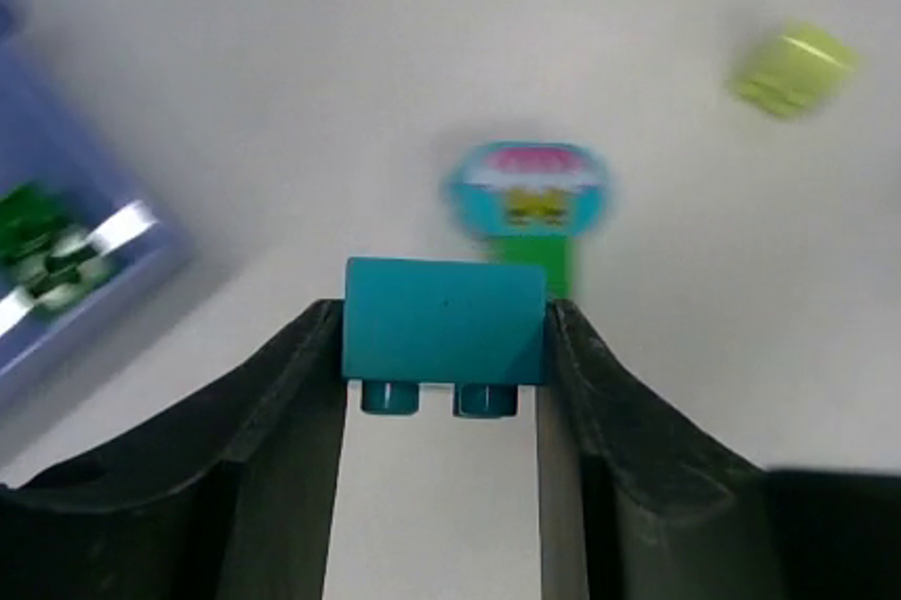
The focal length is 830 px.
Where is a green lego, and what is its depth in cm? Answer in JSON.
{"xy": [796, 72], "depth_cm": 36.2}
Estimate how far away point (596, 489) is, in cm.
7.1
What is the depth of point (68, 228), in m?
0.297
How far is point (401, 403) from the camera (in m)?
0.125
